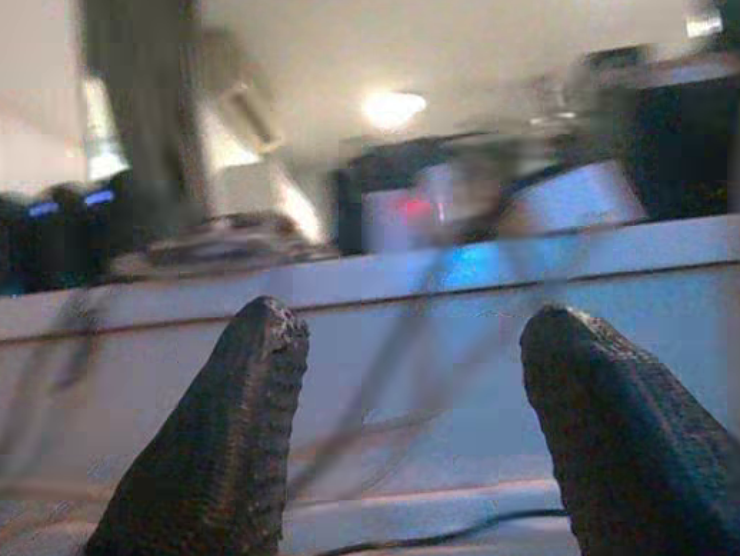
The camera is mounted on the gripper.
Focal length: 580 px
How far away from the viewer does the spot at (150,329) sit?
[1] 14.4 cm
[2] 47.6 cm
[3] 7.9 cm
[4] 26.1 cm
2
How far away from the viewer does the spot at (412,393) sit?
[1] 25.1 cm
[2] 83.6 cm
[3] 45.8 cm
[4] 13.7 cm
3
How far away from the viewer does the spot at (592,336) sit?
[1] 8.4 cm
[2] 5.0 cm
1
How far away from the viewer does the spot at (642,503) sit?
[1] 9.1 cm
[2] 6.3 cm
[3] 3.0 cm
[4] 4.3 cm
2
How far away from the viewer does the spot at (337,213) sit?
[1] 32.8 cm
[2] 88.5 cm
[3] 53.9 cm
3
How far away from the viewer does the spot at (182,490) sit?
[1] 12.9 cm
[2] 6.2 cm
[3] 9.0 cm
2
